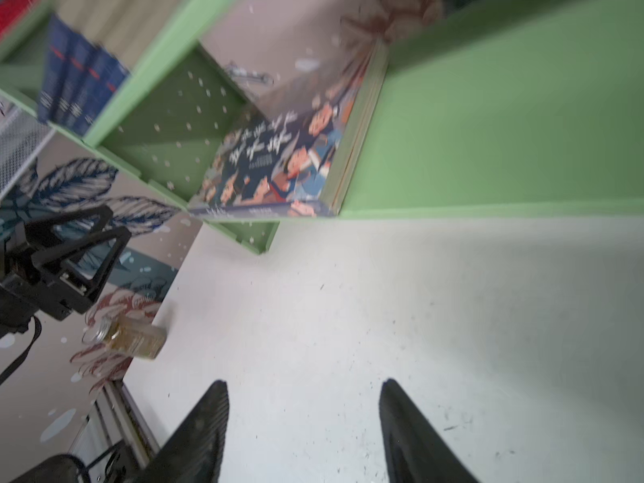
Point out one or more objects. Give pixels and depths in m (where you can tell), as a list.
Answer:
- cartoon book (278,167): 0.251 m
- small glass bottle (133,336)

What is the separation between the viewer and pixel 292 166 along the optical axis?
0.781 ft

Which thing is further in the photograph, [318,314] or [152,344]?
[152,344]

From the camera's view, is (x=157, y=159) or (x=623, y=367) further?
(x=157, y=159)

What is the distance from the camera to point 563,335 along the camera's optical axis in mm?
212

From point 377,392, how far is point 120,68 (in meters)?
0.306

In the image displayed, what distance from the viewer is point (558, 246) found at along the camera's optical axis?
238 millimetres

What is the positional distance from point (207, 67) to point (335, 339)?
1.262 feet

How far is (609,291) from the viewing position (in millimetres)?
210

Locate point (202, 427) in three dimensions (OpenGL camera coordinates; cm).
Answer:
(-3.2, -4.6, -7.0)

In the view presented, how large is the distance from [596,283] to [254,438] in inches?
13.95

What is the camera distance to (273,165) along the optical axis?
26.0cm

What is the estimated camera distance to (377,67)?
0.799 feet

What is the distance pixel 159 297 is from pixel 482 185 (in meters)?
0.729

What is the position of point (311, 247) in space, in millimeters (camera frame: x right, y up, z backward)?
(-18, -8, -404)

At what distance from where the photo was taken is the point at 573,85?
159mm

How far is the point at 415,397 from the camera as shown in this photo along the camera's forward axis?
0.245 meters

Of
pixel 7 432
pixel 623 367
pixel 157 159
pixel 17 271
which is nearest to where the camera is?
pixel 623 367
